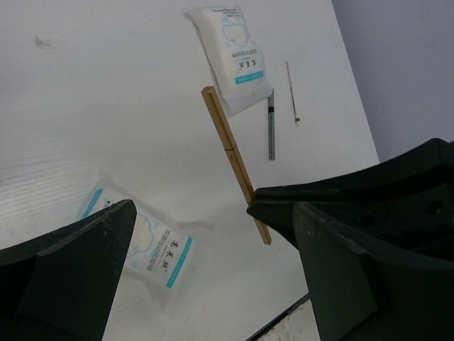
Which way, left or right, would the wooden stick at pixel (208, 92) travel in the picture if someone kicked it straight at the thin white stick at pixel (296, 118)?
Right.

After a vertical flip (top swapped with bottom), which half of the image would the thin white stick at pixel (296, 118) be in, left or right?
Right.

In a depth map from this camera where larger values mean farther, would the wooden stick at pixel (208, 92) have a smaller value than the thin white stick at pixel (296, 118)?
Yes.

